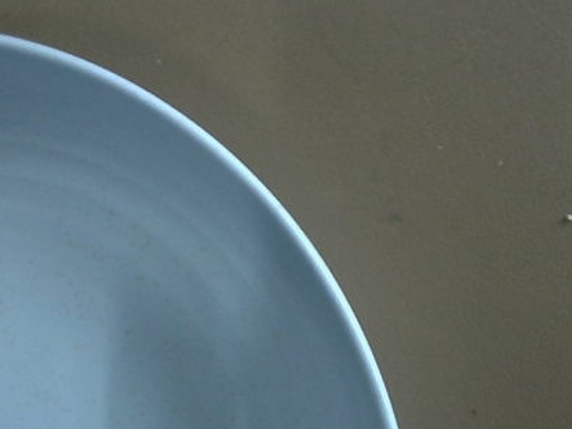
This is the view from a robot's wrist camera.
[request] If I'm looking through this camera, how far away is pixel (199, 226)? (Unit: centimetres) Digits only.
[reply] 15.3
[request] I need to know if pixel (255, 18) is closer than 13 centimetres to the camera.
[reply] Nope.
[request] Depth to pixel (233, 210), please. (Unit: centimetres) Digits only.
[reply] 14.8
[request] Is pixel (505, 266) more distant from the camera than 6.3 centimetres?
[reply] Yep.
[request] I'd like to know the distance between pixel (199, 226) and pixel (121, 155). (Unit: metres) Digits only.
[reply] 0.025
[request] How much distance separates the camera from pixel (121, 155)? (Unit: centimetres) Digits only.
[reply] 15.4
